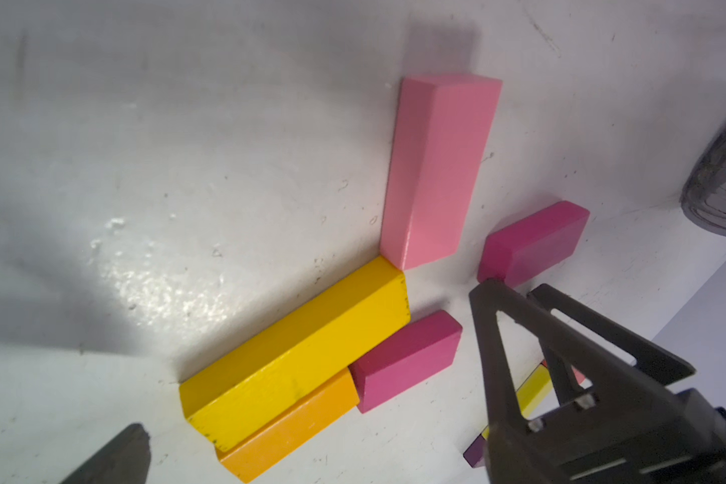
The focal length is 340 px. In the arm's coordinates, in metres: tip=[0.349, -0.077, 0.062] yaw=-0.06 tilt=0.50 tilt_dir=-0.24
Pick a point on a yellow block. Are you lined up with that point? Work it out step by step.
Yellow block: pixel (296, 357)
Spot straight below the gripper: (280, 363)
Offset right in the picture ≈ 0.006 m
Offset up in the picture ≈ 0.000 m
Picture right, in the arm's axes = (cos(yaw), sin(yaw)) = (cos(-0.06), sin(-0.06)) = (0.998, -0.060)
Picture up, in the arm's axes = (-sin(yaw), cos(yaw)) = (0.060, 0.998)
Move = offset right * picture right + offset up * picture up = 0.006 * (0.998, -0.060) + 0.000 * (0.060, 0.998) = (0.006, 0.000) m
Target = tip + move = (0.349, -0.077) + (0.006, 0.000) = (0.355, -0.077) m
Distance to move = sqrt(0.006^2 + 0.000^2) = 0.006 m
Lined up (within 0.02 m)? 0.006 < 0.02, so yes
